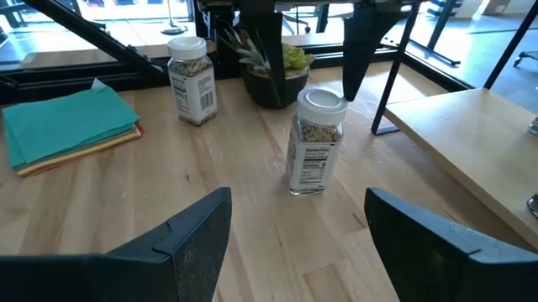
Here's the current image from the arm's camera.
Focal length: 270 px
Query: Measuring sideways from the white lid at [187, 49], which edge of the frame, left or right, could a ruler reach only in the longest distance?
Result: right
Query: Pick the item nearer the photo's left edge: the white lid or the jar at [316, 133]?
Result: the white lid
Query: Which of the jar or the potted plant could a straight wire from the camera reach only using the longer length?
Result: the potted plant
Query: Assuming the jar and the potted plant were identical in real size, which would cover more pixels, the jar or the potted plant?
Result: the jar
